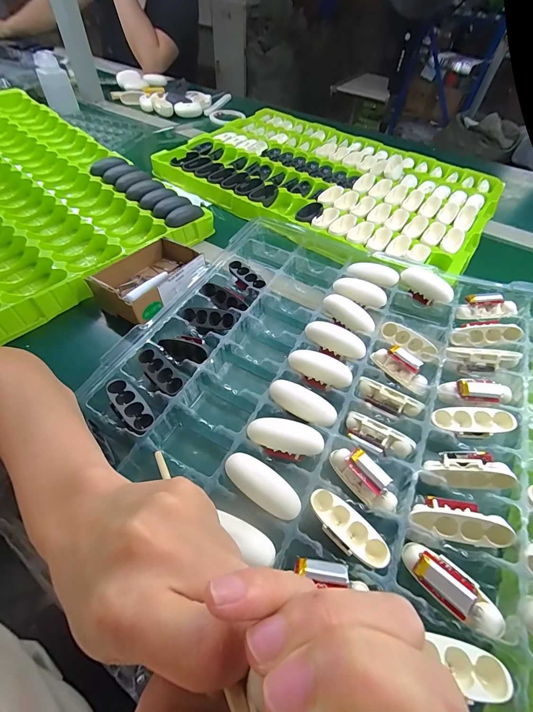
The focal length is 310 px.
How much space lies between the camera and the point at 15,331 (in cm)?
34.3

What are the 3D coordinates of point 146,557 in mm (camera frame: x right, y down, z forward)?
(-42, 70, 109)

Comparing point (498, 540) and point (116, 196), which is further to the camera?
point (116, 196)

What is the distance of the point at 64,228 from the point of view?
45.6cm

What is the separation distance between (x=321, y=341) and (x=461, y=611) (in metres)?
0.236

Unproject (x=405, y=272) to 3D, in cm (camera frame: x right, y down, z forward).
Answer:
(17.9, -10.7, 40.3)

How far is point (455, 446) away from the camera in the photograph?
281 millimetres

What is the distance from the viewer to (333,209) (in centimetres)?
53.3

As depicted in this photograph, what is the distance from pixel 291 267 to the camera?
445mm

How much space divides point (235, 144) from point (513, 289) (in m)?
0.610

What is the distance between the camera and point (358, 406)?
0.308 meters

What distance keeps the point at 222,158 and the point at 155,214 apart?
26.9 centimetres

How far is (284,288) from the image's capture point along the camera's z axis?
0.428 metres

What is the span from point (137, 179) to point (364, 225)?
1.207ft

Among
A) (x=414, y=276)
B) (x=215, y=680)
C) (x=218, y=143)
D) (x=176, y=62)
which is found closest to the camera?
(x=215, y=680)

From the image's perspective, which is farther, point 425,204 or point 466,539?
point 425,204

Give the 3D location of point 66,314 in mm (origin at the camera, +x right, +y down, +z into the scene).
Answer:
(-242, -49, 378)

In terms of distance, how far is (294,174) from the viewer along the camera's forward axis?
60.6 centimetres

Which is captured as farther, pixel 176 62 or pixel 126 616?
pixel 176 62

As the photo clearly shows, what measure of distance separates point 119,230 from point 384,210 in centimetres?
44.5

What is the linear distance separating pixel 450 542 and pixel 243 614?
0.721ft

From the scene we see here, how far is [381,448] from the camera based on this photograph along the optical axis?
274mm

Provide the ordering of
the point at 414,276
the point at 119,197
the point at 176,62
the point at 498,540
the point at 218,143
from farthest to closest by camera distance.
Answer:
the point at 176,62
the point at 218,143
the point at 119,197
the point at 414,276
the point at 498,540
